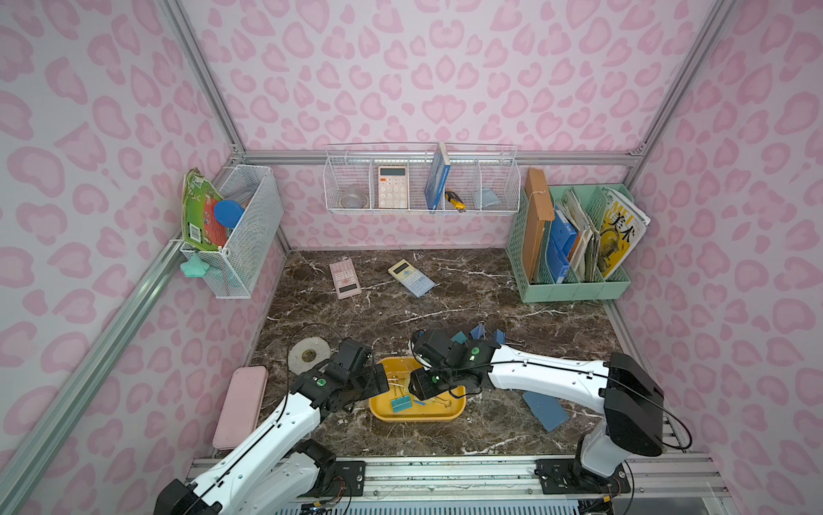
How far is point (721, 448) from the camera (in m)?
0.751
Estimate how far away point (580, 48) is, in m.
0.786
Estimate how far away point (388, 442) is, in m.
0.803
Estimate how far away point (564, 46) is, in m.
0.780
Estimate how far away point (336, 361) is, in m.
0.630
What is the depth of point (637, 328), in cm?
103.8
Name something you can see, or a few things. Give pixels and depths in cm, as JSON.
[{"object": "yellow magazine", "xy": [623, 226], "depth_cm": 99.3}, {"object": "green plastic file organizer", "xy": [565, 243], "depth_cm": 97.7}, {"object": "blue folder in organizer", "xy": [561, 236], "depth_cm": 98.9}, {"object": "yellow blue calculator", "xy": [403, 270], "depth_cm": 114.7}, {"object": "pink calculator", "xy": [344, 277], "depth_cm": 113.1}, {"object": "green snack package", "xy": [201, 229], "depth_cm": 71.1}]
